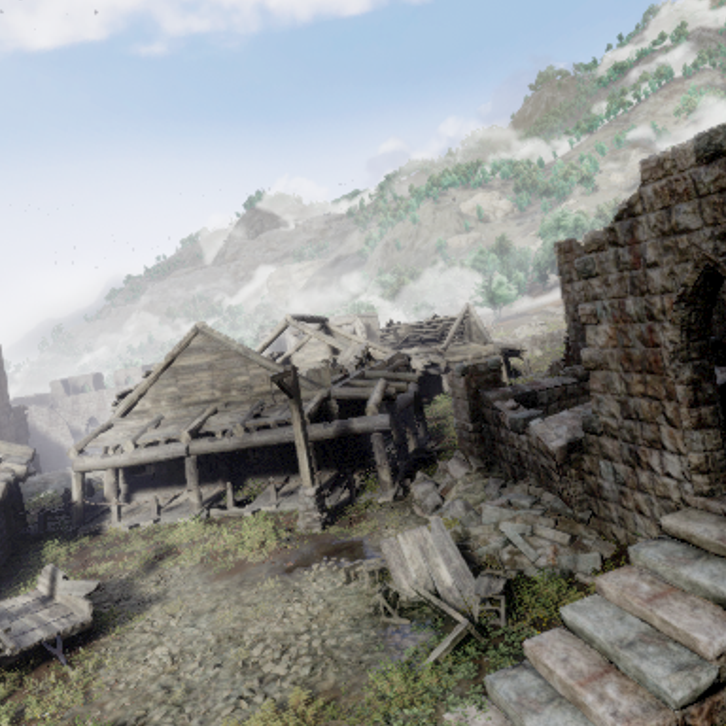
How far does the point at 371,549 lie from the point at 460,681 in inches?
243

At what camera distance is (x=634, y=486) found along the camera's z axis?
11.9 m

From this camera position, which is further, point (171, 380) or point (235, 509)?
point (171, 380)

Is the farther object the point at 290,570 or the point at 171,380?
the point at 171,380

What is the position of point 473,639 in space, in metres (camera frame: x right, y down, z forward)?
(1.95, 4.75, 10.89)

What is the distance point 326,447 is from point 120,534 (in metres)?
7.33

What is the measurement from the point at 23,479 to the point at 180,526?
6.09 metres

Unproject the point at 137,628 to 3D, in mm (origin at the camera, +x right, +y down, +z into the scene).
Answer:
(-4858, 5696, 14103)

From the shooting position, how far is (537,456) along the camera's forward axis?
47.8ft

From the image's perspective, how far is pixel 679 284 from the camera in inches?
381

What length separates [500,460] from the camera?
17.6 meters

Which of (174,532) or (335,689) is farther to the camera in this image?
(174,532)

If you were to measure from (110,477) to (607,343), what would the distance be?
19740mm

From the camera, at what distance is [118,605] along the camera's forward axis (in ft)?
51.0

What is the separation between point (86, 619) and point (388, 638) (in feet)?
21.8

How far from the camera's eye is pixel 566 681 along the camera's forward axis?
8.54 metres

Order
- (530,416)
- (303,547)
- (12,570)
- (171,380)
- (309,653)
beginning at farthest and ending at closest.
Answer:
(171,380) > (12,570) > (303,547) > (530,416) > (309,653)

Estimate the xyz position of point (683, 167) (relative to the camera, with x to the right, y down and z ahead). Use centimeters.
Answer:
(510, -311, 906)

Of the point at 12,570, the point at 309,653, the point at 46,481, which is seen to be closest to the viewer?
the point at 309,653

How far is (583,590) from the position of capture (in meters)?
11.7

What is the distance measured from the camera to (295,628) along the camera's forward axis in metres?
12.7

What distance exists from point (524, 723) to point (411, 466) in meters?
13.7

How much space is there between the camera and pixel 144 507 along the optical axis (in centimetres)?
2269
